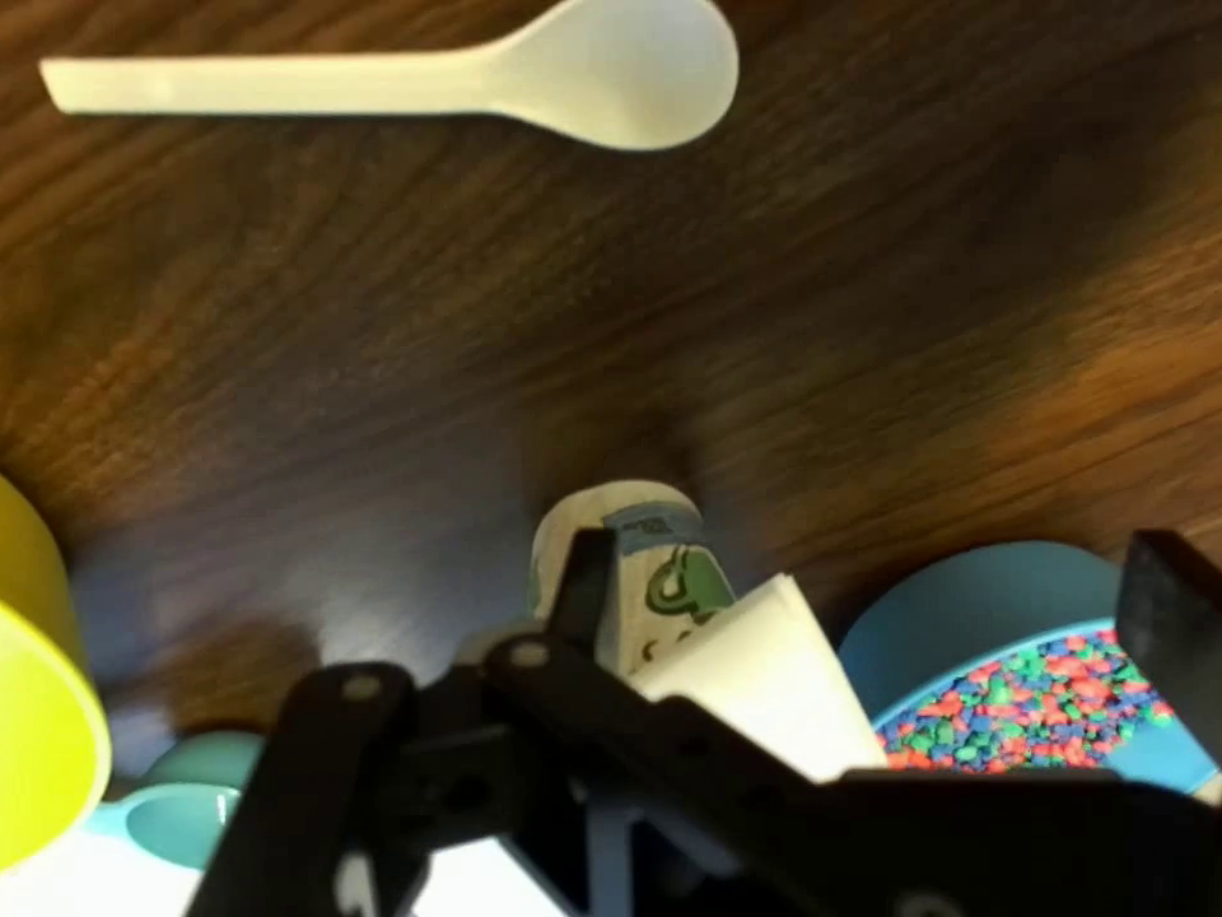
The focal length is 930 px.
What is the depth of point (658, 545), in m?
0.279
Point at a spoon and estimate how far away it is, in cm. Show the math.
Position in the image: (391, 85)
Edge pixels: (41, 75), (738, 75)
Apparent size = 738 - 41 = 697 px
Real size ~ 14.8 cm
Depth = focal length * real size / apparent size = 930 * 14.8 / 697 = 19.7 cm
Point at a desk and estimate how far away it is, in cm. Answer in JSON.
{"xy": [890, 292], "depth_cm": 27.2}
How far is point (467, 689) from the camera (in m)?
0.115
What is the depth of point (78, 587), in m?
0.293
